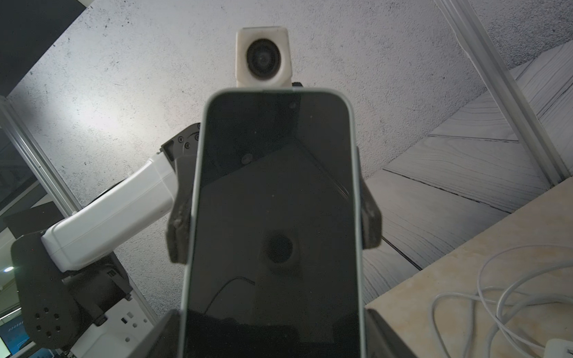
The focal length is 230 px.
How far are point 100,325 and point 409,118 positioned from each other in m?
0.669

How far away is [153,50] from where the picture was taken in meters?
0.533

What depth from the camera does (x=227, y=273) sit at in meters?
0.080

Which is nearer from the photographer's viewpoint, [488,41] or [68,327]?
[68,327]

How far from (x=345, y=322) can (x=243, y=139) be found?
70mm

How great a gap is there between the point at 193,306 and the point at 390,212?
1.844 feet

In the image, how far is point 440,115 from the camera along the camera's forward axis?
0.573m

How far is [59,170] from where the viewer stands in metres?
0.545

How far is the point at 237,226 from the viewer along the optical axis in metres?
0.084

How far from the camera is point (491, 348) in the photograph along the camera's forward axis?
322mm

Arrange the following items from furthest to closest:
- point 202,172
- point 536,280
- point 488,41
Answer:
point 488,41
point 536,280
point 202,172

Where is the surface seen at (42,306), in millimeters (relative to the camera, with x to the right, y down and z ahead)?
(-263, 128, 231)

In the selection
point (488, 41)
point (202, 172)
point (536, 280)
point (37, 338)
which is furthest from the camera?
point (488, 41)

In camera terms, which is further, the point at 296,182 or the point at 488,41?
the point at 488,41

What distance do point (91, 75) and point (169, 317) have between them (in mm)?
677

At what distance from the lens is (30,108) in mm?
532

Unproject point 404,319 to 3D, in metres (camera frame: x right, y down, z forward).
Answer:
(0.217, 0.241, 0.436)

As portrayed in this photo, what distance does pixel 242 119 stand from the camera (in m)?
0.090

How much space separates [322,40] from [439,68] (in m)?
0.279

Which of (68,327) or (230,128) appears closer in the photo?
(230,128)

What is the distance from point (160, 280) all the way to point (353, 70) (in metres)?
0.706

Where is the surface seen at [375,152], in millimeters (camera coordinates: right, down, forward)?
(218, -59, 584)

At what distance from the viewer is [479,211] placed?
0.555m
